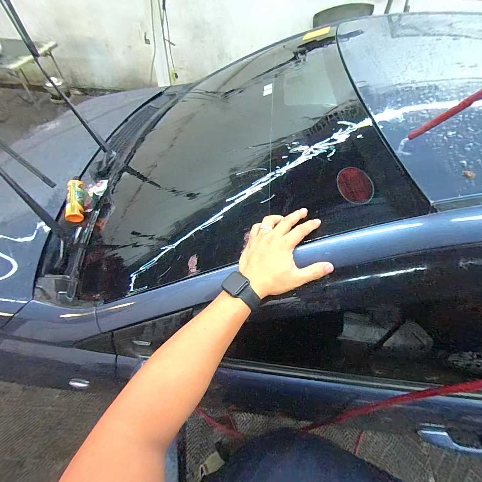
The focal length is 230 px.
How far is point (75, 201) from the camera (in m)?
0.793
